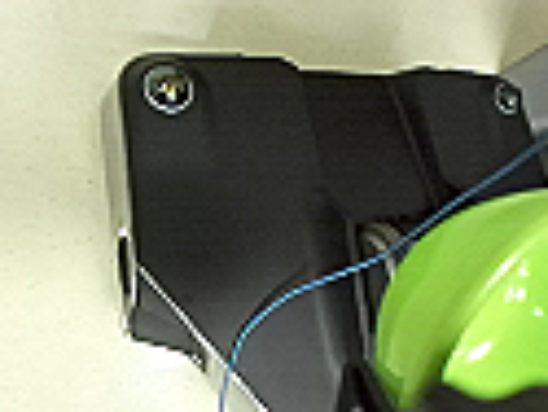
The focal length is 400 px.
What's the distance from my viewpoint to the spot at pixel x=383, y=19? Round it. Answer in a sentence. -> The range from the camera to the spot at pixel x=383, y=19 is 37 inches.
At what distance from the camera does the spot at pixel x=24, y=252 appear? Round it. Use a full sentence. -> The camera's distance to the spot at pixel x=24, y=252 comes out to 26 inches.
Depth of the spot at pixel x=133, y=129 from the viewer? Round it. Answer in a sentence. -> The spot at pixel x=133, y=129 lies at roughly 18 inches from the camera.
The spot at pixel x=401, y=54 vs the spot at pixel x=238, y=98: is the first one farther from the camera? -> Yes.
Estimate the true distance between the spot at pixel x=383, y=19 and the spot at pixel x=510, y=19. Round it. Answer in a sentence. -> The Euclidean distance from the spot at pixel x=383, y=19 to the spot at pixel x=510, y=19 measures 14 inches.
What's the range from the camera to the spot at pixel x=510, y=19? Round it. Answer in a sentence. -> From where the picture was taken, the spot at pixel x=510, y=19 is about 39 inches away.
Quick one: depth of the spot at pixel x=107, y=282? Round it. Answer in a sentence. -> The scene depth at the spot at pixel x=107, y=282 is 27 inches.
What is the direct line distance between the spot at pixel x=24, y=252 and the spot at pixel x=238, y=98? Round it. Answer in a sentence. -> The spot at pixel x=24, y=252 and the spot at pixel x=238, y=98 are 17 inches apart.
